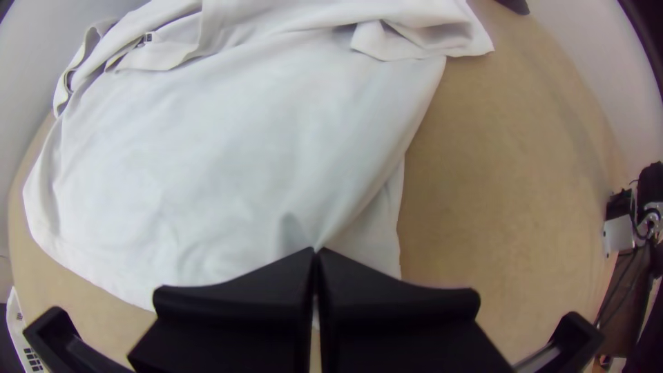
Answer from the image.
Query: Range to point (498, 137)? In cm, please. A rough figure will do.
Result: 15 cm.
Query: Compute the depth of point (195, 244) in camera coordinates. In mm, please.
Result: 138 mm.
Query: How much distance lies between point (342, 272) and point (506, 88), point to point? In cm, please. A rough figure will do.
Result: 24 cm.
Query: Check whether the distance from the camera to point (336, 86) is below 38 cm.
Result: Yes.
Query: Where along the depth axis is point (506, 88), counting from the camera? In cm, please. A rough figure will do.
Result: 17 cm.
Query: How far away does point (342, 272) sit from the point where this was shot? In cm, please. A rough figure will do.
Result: 7 cm.
